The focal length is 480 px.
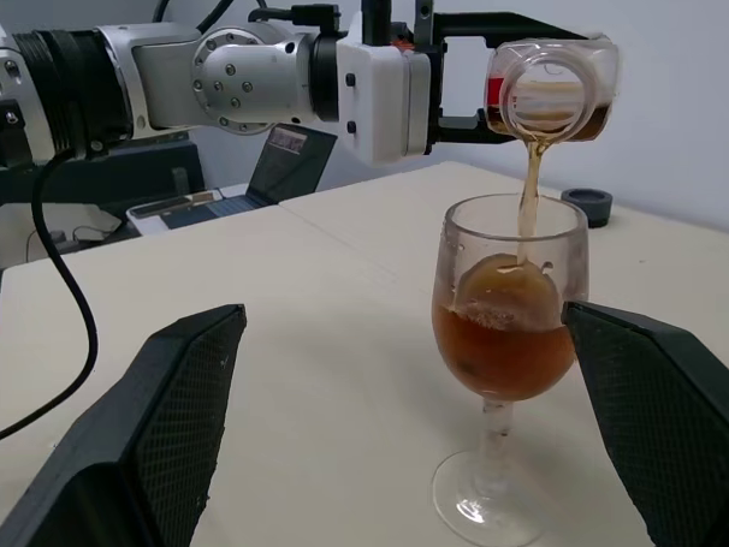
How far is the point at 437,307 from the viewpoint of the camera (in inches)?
8.71

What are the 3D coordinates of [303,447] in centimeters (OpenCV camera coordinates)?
(-3.9, 11.3, 30.5)

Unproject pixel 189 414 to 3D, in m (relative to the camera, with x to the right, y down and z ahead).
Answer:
(-0.026, 0.021, 0.071)

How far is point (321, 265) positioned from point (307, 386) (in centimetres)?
22.0

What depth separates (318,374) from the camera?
372mm

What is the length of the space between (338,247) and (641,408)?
53.6 centimetres

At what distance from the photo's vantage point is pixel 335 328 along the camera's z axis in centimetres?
43.0

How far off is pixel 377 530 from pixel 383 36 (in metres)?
0.243

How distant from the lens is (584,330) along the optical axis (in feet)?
0.312

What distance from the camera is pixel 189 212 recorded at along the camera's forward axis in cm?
103.8

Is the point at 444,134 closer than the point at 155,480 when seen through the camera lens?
No

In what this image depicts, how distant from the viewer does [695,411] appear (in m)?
0.064

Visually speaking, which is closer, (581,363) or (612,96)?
(581,363)

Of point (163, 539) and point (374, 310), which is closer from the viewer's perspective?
point (163, 539)

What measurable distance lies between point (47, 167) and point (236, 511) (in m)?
0.213

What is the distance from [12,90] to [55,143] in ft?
0.095

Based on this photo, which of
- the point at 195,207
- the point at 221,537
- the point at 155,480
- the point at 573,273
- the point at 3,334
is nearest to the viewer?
the point at 155,480

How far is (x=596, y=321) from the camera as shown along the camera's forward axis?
9.1 cm

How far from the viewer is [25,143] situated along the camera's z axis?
230 millimetres

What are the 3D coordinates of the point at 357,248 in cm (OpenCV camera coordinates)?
(-0.9, -3.2, 60.0)

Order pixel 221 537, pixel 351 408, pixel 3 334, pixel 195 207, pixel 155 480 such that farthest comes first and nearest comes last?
pixel 195 207
pixel 3 334
pixel 351 408
pixel 221 537
pixel 155 480

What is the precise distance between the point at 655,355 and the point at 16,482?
35.8 cm

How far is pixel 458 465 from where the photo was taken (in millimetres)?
287
